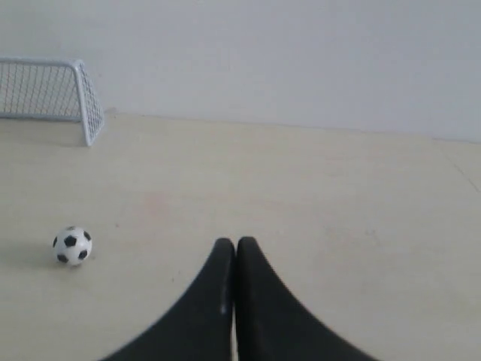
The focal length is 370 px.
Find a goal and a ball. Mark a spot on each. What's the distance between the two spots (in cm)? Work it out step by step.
Goal: at (47, 89), depth ≈ 64.2 cm
Ball: at (72, 242), depth ≈ 35.7 cm
Gap in the image plane ≈ 26.5 cm
Depth gap = 64.2 − 35.7 = 28.5 cm
Straight-line distance = √(gap in the image plane² + depth gap²) = √(26.5² + 28.5²) = 38.9 cm
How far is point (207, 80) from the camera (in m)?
0.656
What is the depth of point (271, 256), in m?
0.405
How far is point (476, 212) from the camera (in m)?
0.509
